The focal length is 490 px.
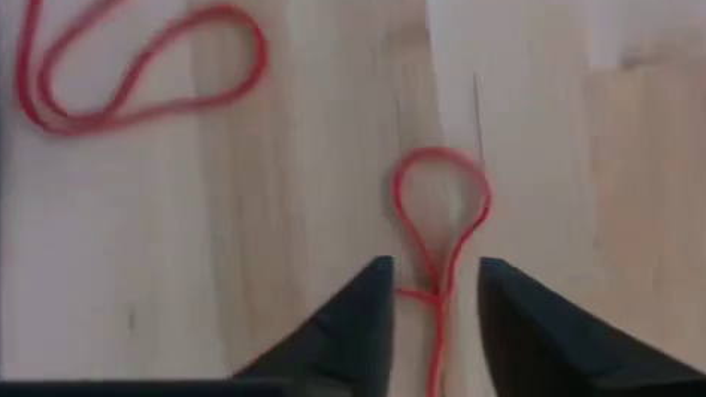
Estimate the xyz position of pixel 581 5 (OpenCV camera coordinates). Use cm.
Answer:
(6.8, -5.7, 13.8)

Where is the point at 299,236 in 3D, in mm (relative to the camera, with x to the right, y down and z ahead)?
(-15, 11, 142)

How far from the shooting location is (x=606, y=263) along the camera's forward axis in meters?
0.129

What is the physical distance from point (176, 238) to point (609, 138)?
12.9cm

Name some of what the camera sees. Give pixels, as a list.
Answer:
- thin red rubber band (442,217)

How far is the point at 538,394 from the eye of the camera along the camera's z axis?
7.3 cm

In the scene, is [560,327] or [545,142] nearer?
[560,327]

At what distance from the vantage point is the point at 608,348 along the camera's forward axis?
0.064 meters

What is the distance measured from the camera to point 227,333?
142 mm

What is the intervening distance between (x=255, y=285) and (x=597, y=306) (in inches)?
3.80

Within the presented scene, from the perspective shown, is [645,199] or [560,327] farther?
[645,199]

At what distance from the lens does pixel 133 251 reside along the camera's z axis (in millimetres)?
148

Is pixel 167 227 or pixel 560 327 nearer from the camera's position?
pixel 560 327

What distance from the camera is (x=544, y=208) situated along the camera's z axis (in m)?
0.133

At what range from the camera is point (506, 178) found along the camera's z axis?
13.6 centimetres

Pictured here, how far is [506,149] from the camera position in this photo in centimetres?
13.6

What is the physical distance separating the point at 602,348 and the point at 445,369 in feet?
0.244

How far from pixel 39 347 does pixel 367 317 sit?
0.121m
